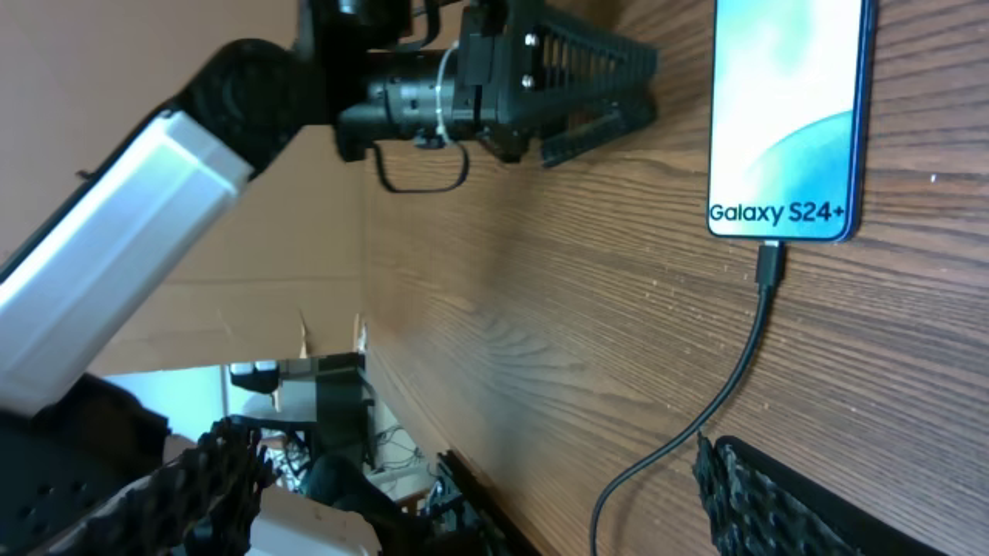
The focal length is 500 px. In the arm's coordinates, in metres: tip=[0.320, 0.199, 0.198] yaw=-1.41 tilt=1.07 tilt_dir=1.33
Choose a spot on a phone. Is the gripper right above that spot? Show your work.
Phone: at (791, 44)
Spot straight below the gripper: (936, 344)
Offset right in the image ≈ -0.057 m
Offset up in the image ≈ 0.135 m
Image right, in the arm's axes = (cos(yaw), sin(yaw)) = (cos(-1.41), sin(-1.41)) = (0.160, -0.987)
Image up, in the arm's axes = (-sin(yaw), cos(yaw)) = (0.987, 0.160)
Move = offset right * image right + offset up * image up = -0.057 * (0.160, -0.987) + 0.135 * (0.987, 0.160) = (0.124, 0.078) m
Target = tip + move = (0.320, 0.199) + (0.124, 0.078) = (0.444, 0.277) m
Distance to move = sqrt(0.124^2 + 0.078^2) = 0.146 m
Lined up (within 0.02 m)? 0.146 >= 0.02, so no
